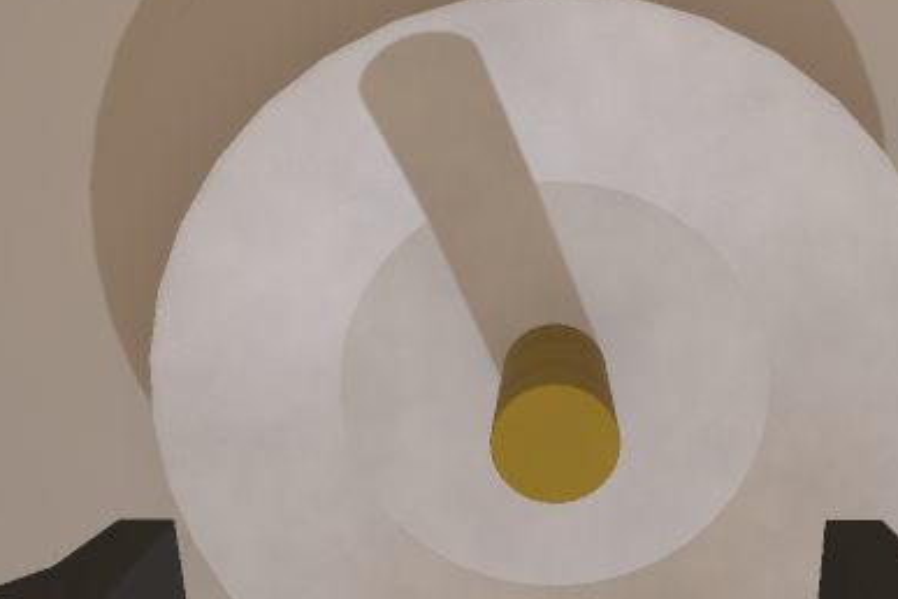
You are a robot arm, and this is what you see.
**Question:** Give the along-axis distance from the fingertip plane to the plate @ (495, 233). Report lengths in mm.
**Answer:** Roughly 160mm

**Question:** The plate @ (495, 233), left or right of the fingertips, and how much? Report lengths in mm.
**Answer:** Left by 15mm

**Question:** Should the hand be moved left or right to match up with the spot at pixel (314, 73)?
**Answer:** Left

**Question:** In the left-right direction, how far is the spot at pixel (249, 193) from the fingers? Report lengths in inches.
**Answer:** Left by 3.4in

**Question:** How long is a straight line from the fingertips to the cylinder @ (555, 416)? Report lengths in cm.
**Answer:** Roughly 10.4cm

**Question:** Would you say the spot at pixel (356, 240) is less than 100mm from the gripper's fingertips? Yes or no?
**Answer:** No

